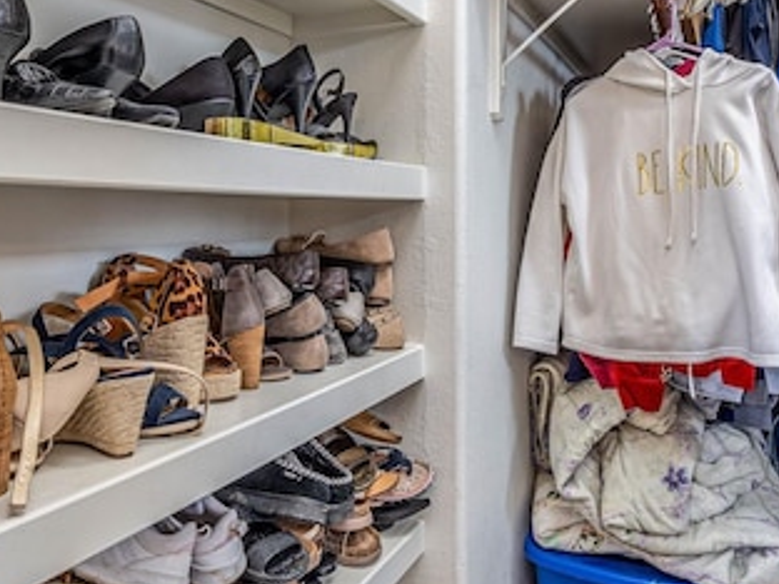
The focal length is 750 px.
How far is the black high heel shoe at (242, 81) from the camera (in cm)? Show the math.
Edge pixels: (234, 39), (254, 115)
True size across the view ≈ 10.2 cm
Apparent size = √((254 − 234)² + (115 − 39)²) = 79 px
Depth = focal length × true size / apparent size = 750 × 10.2 / 79 = 96.8 cm
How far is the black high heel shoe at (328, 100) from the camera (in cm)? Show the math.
Edge pixels: (332, 68), (332, 139)
True size across the view ≈ 11.7 cm
Apparent size = 139 − 68 = 71 px
Depth = focal length × true size / apparent size = 750 × 11.7 / 71 = 123.6 cm
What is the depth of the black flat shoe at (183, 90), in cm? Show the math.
Edge pixels: (133, 105), (225, 60)
True size across the view ≈ 12.3 cm
Apparent size = √((225 − 133)² + (105 − 60)²) = 102 px
Depth = focal length × true size / apparent size = 750 × 12.3 / 102 = 90.4 cm
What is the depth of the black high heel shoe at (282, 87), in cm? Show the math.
Edge pixels: (299, 44), (279, 124)
True size across the view ≈ 12.5 cm
Apparent size = √((299 − 279)² + (124 − 44)²) = 82 px
Depth = focal length × true size / apparent size = 750 × 12.5 / 82 = 114.3 cm
